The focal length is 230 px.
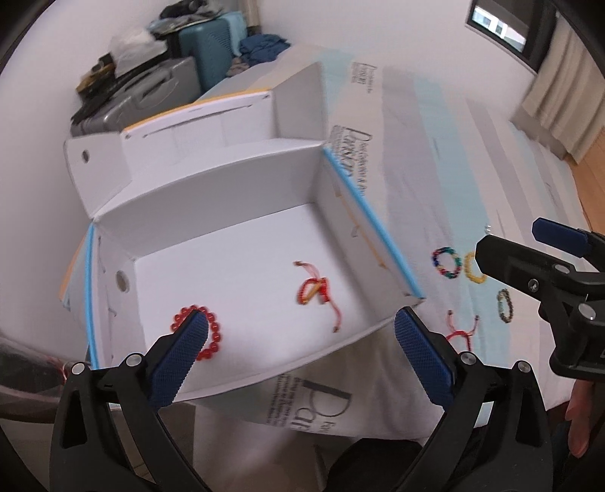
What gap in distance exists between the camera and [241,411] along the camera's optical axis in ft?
0.807

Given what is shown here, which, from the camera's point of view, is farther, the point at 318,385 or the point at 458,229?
the point at 458,229

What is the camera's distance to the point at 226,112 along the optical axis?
1.333 feet

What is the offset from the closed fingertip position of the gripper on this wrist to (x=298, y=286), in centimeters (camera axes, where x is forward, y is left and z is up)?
(18.7, 0.2, -1.6)

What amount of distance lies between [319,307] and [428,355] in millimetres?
235

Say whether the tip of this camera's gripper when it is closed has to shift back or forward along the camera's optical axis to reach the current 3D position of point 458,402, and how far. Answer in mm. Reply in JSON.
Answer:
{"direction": "back", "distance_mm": 86}

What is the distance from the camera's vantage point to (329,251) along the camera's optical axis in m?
0.345

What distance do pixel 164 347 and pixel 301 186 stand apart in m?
0.306

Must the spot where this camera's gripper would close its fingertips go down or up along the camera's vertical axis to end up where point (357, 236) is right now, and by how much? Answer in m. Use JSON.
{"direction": "up", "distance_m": 0.050}

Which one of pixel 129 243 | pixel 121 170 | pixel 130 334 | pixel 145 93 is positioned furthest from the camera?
pixel 145 93

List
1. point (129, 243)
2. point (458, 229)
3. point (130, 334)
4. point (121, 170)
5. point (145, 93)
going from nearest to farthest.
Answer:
point (130, 334) → point (129, 243) → point (121, 170) → point (458, 229) → point (145, 93)

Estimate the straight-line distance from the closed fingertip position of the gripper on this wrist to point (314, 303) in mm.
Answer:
181

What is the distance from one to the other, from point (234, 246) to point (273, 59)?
3.026ft

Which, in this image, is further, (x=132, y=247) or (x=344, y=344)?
(x=132, y=247)

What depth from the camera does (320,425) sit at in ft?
0.806

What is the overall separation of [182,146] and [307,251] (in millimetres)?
340

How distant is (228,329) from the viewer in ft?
0.928

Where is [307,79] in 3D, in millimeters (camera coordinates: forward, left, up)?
(272, -11, 244)

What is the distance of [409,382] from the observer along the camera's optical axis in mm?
261

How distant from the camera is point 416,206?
1.361 ft

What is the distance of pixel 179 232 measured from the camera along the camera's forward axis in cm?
31.7

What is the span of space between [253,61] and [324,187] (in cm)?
87.1

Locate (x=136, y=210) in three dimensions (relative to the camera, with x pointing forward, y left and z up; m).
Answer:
(0.245, 0.211, 0.049)

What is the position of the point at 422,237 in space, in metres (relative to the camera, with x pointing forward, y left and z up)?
(0.376, -0.220, 0.020)

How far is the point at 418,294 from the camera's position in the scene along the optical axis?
0.201m

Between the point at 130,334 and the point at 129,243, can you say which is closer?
the point at 130,334

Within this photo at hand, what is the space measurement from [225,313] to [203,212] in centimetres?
14.2
